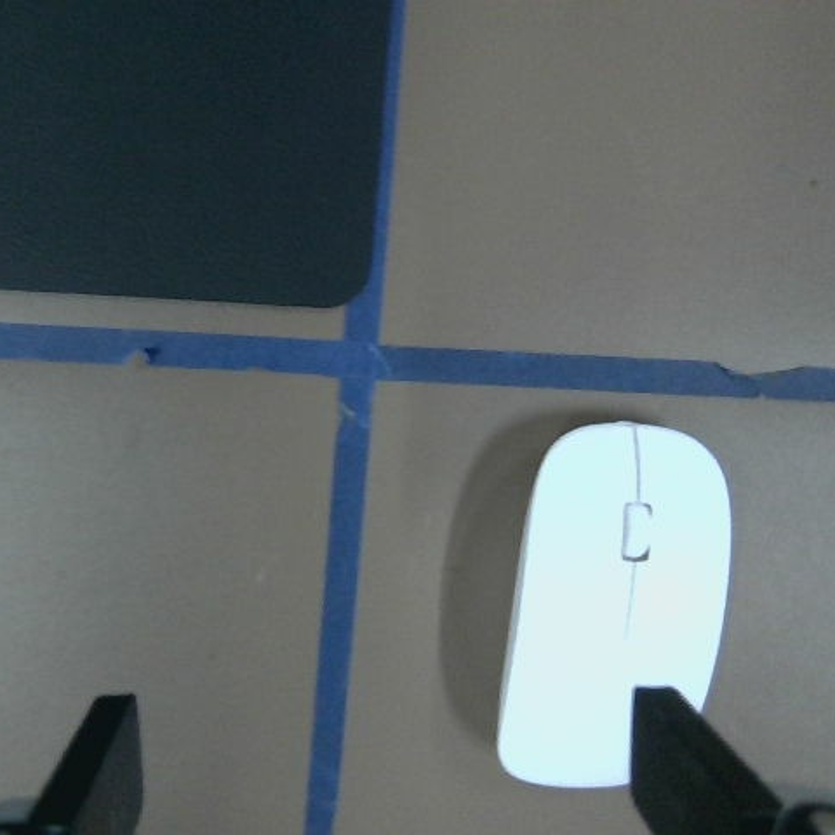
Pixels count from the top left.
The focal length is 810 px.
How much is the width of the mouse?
~58mm
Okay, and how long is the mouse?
~107mm
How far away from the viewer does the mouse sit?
~220mm
